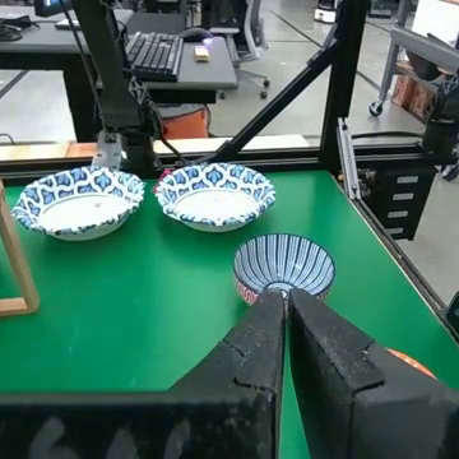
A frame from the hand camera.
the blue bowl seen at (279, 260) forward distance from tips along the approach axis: 38 centimeters
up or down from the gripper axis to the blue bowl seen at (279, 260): down
